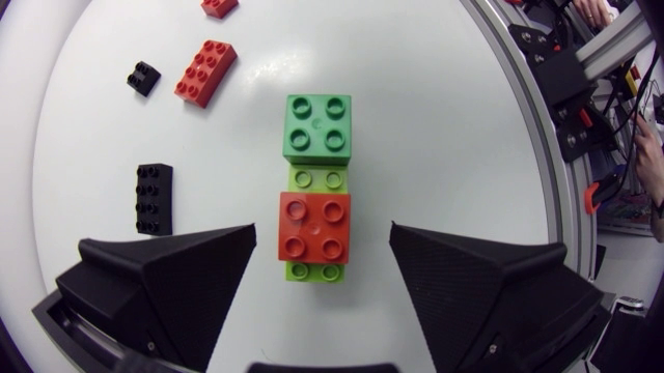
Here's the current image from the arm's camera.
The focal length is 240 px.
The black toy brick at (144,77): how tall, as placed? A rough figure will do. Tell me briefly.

It's 2 centimetres tall.

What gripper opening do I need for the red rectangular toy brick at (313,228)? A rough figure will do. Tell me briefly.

I'd estimate 3 centimetres.

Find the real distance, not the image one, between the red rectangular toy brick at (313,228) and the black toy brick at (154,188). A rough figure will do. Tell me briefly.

Approximately 15 centimetres.

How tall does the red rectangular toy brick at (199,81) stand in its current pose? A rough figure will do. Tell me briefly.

It's 2 centimetres tall.

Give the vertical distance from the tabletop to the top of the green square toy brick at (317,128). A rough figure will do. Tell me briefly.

It reaches 8 centimetres.

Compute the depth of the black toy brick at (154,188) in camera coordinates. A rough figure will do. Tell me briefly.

Estimated at 16 centimetres.

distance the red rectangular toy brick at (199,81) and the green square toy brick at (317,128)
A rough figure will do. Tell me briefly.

About 14 centimetres.

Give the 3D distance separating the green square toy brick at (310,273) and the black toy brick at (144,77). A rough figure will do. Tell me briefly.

It's about 25 centimetres.

